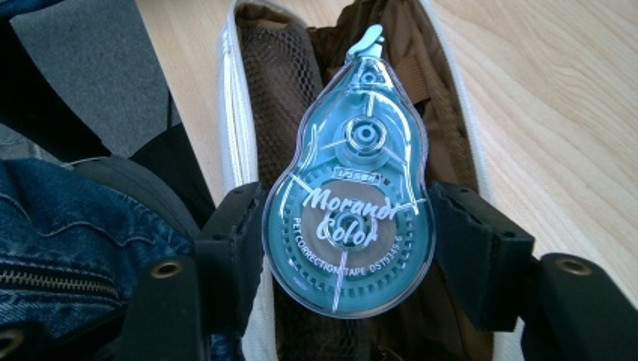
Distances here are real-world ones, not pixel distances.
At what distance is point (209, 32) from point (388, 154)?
25.3cm

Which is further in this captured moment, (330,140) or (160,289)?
(330,140)

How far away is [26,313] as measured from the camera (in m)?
0.16

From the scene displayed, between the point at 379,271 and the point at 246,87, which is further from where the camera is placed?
the point at 246,87

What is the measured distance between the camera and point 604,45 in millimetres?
247

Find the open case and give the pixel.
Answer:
(249, 98)

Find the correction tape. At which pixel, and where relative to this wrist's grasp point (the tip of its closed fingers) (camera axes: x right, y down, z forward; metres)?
(349, 190), offset (-0.001, -0.004, -0.026)

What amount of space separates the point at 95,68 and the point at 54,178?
3.430 ft

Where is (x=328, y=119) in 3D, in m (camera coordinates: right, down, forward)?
(0.003, -0.017, 0.090)

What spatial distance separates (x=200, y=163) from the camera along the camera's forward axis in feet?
0.81

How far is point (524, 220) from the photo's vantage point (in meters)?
0.21

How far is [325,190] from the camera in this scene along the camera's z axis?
0.09 metres

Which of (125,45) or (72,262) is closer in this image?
(72,262)

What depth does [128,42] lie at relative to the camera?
42.65 inches

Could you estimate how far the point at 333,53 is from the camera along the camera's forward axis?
0.24 meters

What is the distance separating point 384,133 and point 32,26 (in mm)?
1555

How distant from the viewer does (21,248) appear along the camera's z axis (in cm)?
17.3

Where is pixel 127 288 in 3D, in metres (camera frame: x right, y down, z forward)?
(-0.136, 0.077, 0.232)

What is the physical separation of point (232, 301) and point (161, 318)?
0.72 inches
